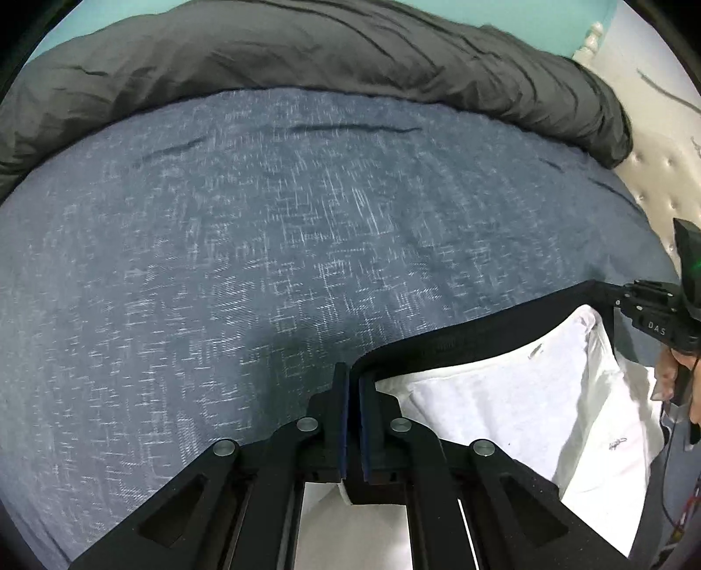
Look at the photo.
Seen from the camera, the point at x=467, y=145 lies further off than the point at x=448, y=497 by about 305 mm.
The distance from the camera to the point at x=458, y=282 comes out to 239 mm.
In the comparison between the point at x=231, y=104 and the point at x=143, y=247, the closer to the camera is the point at x=143, y=247.
The estimated distance from the point at x=529, y=171 to the point at x=143, y=247 is 562 mm.
The distance from the camera to the point at x=529, y=171 is 363 mm.
The point at x=385, y=95 is at a depth of 364 mm.
